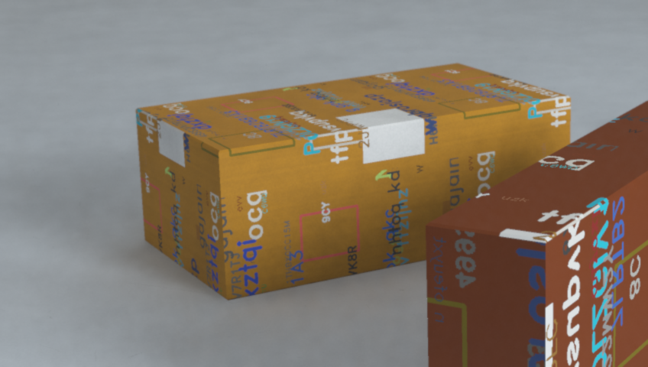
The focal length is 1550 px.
- the spot at pixel (155,186)/the spot at pixel (623,127) farther from lens: The spot at pixel (155,186)
- viewer distance to the box at (332,170): 63.0 cm
- farther from camera (the spot at pixel (471,349) vs the spot at pixel (86,259)): The spot at pixel (86,259)
- depth of the spot at pixel (283,82): 103.0 cm
- camera-to-spot at pixel (86,250) distance: 69.3 cm
- measured depth of the spot at pixel (455,238): 43.7 cm
